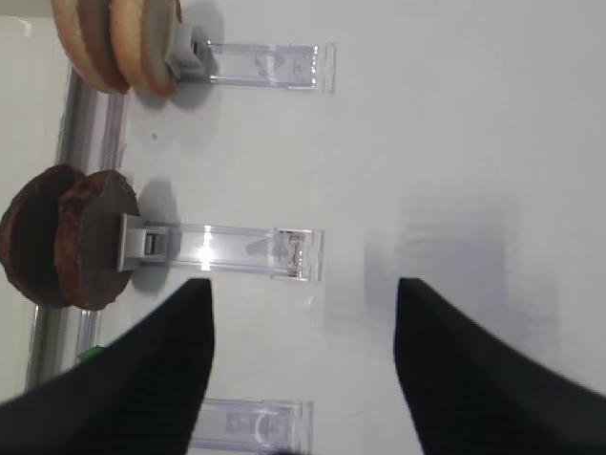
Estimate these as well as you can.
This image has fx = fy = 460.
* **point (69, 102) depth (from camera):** 367mm
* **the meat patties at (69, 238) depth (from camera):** 265mm
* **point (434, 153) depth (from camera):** 353mm
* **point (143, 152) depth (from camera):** 366mm
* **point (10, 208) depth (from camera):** 272mm
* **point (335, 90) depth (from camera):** 360mm
